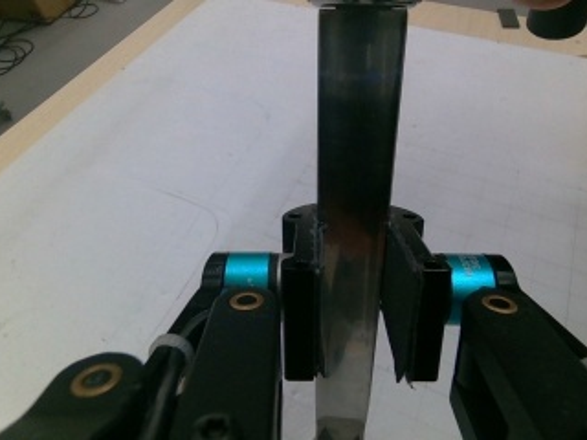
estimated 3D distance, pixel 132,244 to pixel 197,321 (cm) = 27
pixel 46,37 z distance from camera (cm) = 185
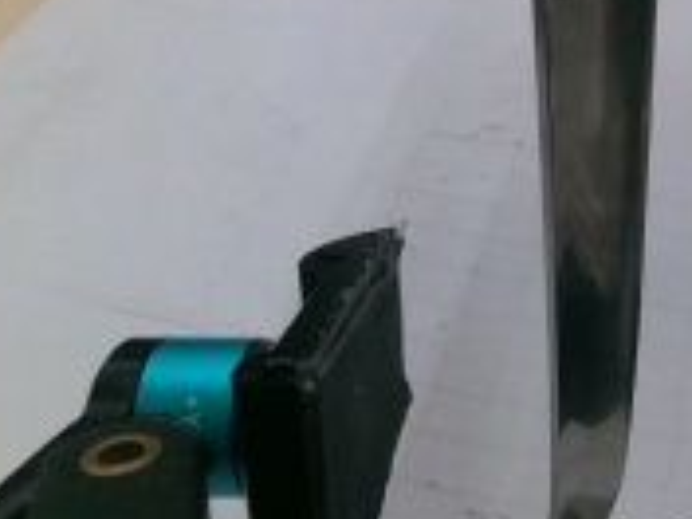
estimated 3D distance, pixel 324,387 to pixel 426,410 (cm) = 26
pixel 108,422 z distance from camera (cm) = 8
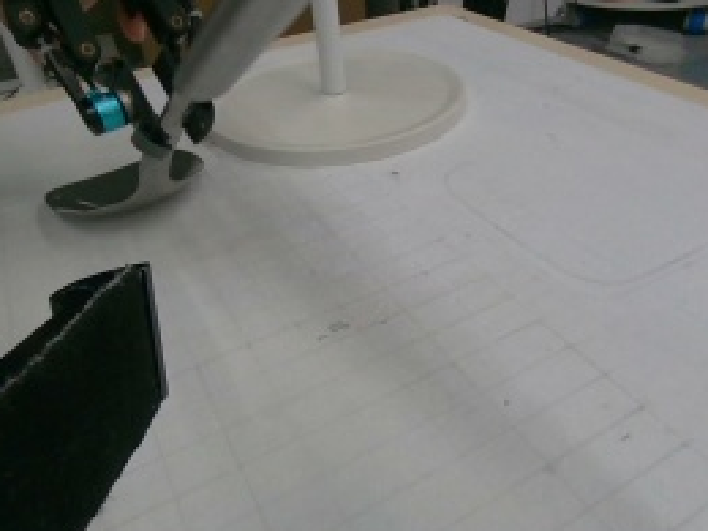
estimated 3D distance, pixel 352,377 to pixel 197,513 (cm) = 8
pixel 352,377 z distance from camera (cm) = 25
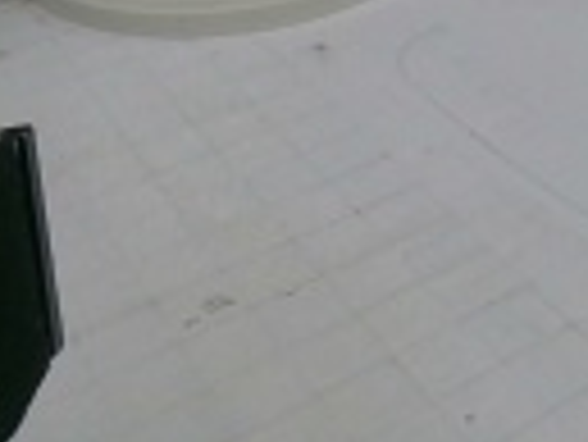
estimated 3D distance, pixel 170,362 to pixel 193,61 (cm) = 16
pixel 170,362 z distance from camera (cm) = 29
